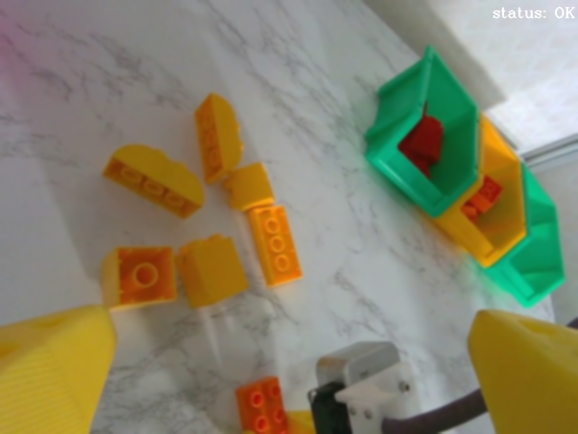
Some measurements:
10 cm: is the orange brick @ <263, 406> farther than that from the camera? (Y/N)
Y

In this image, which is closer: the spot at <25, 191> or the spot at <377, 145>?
the spot at <25, 191>

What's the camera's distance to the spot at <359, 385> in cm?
16.0 cm

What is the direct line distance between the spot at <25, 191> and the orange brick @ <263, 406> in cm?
20.7 cm

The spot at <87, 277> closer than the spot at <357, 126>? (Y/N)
Y

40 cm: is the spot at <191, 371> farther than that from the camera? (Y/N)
N

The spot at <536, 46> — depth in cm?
59.9 cm

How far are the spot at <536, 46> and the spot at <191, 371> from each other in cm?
72.6 cm

